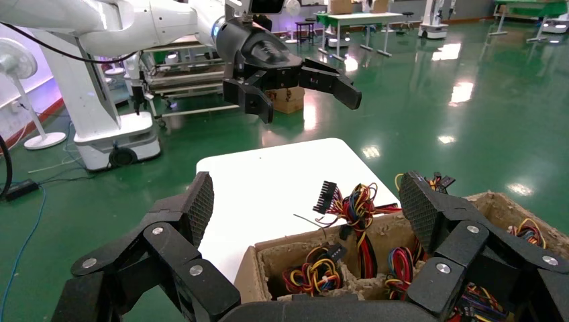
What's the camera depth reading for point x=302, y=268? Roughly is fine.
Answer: around 34 centimetres
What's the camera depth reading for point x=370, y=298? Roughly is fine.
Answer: around 34 centimetres
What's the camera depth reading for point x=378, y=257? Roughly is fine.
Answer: around 41 centimetres
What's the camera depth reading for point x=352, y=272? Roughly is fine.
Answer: around 41 centimetres
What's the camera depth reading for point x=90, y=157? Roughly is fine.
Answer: around 184 centimetres
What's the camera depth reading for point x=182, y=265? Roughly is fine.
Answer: around 8 centimetres
